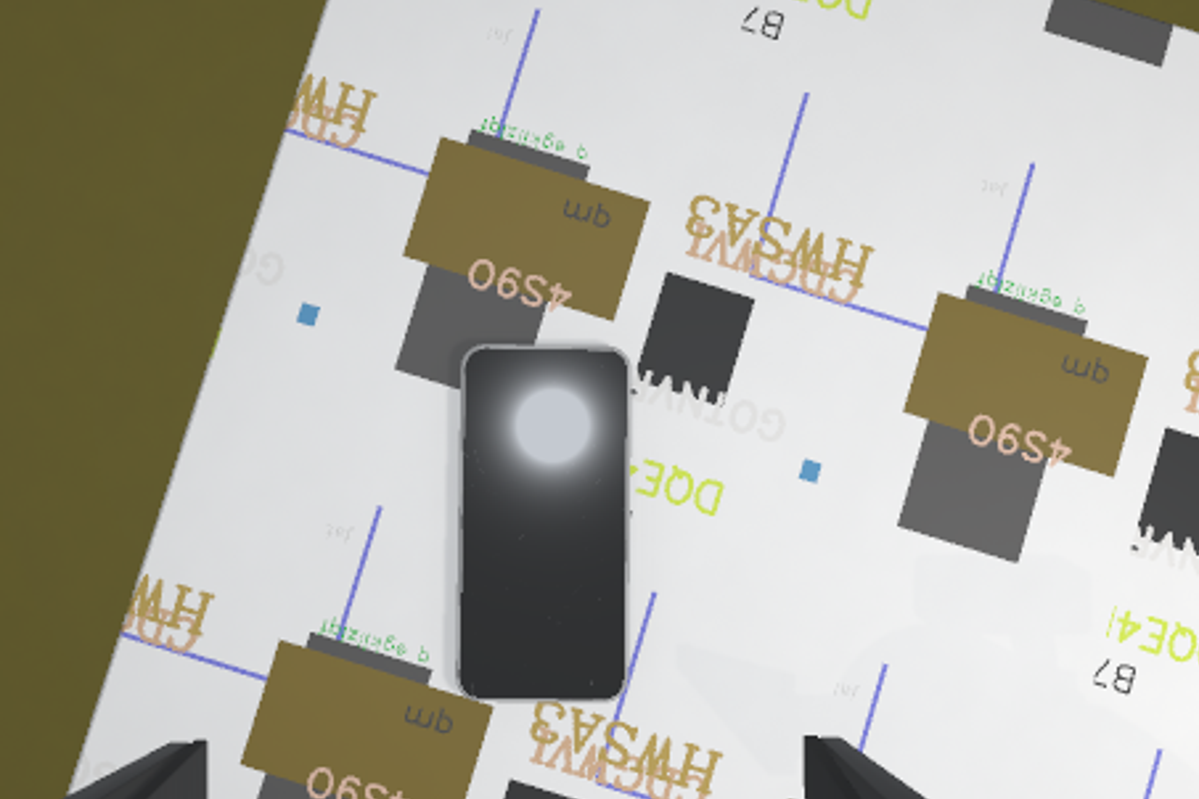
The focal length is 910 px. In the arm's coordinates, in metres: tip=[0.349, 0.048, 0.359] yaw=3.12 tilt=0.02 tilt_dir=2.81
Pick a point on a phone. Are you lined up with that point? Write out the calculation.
Phone: at (543, 525)
Spot straight below the gripper: (539, 509)
Gap right in the picture ≈ 0.002 m
Gap up in the picture ≈ -0.007 m
Picture right, in the arm's axes = (cos(yaw), sin(yaw)) = (cos(3.12), sin(3.12)) = (-1.000, 0.022)
Picture up, in the arm's axes = (-sin(yaw), cos(yaw)) = (-0.022, -1.000)
Move = gap right × picture right + gap up × picture up = 0.002 × (-1.000, 0.022) + (-0.007) × (-0.022, -1.000) = (-0.002, 0.007) m
Goal = tip + move = (0.349, 0.048) + (-0.002, 0.007) = (0.347, 0.055) m
Length of the move = √((-0.002)² + 0.007²) = 0.007 m
Lined up (within 0.02 m)? 0.007 < 0.02, so yes
